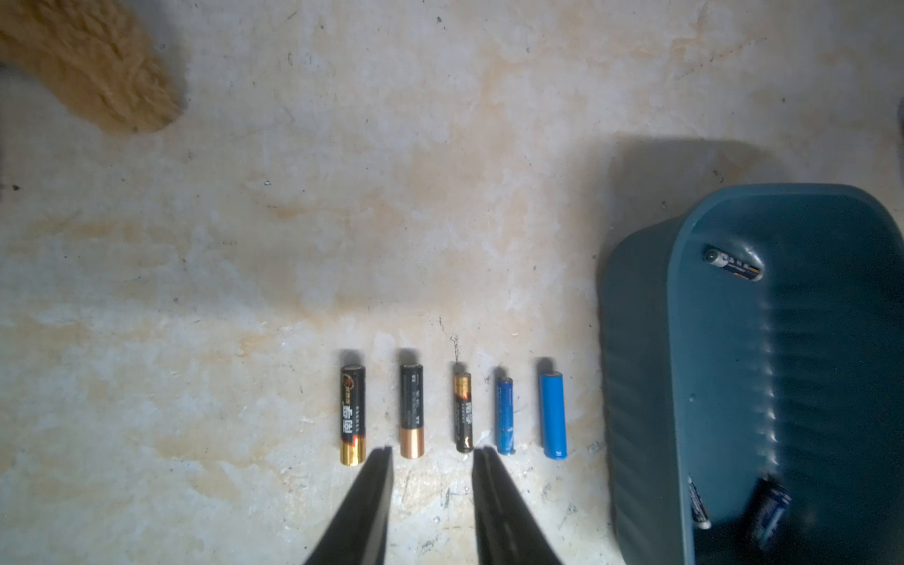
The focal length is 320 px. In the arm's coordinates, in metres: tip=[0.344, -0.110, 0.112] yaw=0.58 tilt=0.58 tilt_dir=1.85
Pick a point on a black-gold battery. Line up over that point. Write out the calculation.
Black-gold battery: at (463, 377)
Going straight down, the gripper lands at: (414, 391)
Gap right in the image ≈ 0.030 m
Gap up in the image ≈ 0.006 m
Image right, in the arm's axes = (cos(yaw), sin(yaw)) = (cos(0.58), sin(0.58)) = (0.836, 0.548)
Image up, in the arm's axes = (-sin(yaw), cos(yaw)) = (-0.548, 0.836)
Move = gap right * image right + gap up * image up = 0.030 * (0.836, 0.548) + 0.006 * (-0.548, 0.836) = (0.022, 0.021) m
Target = tip + move = (0.344, -0.110) + (0.022, 0.021) = (0.366, -0.089) m
Distance to move = sqrt(0.022^2 + 0.021^2) = 0.030 m
Lined up before moving (within 0.02 m)? 0.030 >= 0.02, so no
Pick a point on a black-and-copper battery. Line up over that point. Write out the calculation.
Black-and-copper battery: at (353, 450)
Going straight down, the gripper lands at: (414, 391)
Gap right in the image ≈ -0.033 m
Gap up in the image ≈ -0.028 m
Image right, in the arm's axes = (cos(yaw), sin(yaw)) = (cos(0.58), sin(0.58)) = (0.836, 0.548)
Image up, in the arm's axes = (-sin(yaw), cos(yaw)) = (-0.548, 0.836)
Move = gap right * image right + gap up * image up = -0.033 * (0.836, 0.548) + (-0.028) * (-0.548, 0.836) = (-0.012, -0.041) m
Target = tip + move = (0.344, -0.110) + (-0.012, -0.041) = (0.332, -0.151) m
Distance to move = sqrt((-0.012)^2 + (-0.041)^2) = 0.043 m
Lined up before moving (within 0.02 m)? 0.043 >= 0.02, so no
